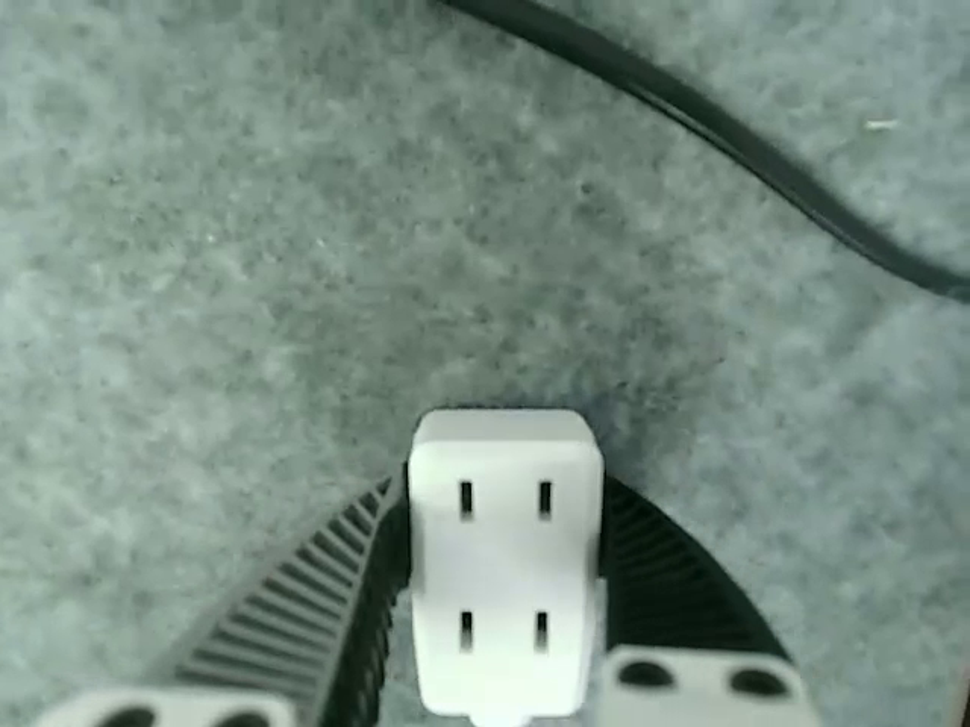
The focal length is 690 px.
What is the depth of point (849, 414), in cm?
11.1
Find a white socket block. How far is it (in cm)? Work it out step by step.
Position in the image: (503, 480)
Edges: (413, 568), (596, 568)
Size in pixels = 596 - 413 = 183 px
Physical size ≈ 2.8 cm
Depth = focal length · physical size / size in pixels = 690 · 2.8 / 183 = 10.6 cm
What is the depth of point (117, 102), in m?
0.094
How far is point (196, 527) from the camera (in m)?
0.117
